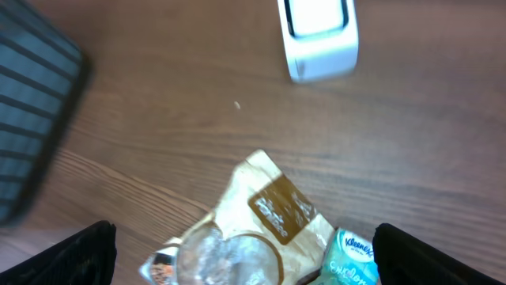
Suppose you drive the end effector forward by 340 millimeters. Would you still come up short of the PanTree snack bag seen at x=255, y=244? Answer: Nope
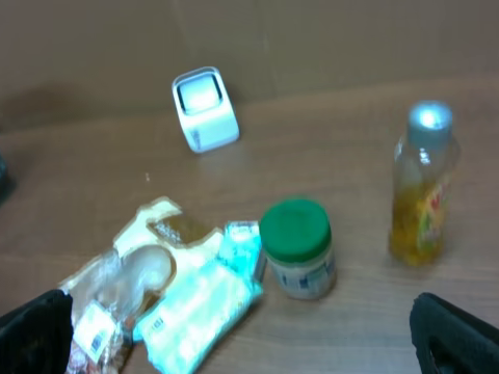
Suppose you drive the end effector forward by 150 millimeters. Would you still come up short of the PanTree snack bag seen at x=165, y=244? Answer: Yep
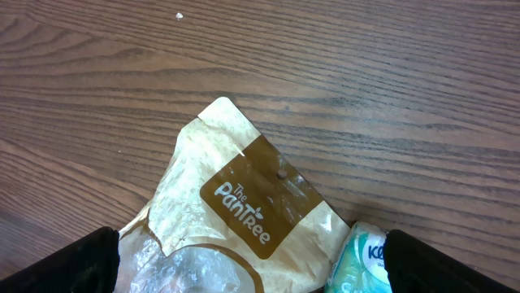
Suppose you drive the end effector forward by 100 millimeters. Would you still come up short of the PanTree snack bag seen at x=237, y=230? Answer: Nope
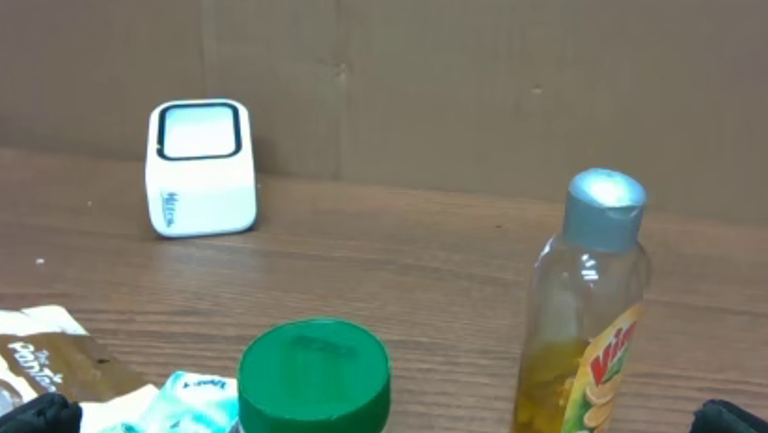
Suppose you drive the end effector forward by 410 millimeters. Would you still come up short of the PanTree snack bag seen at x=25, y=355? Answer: Nope
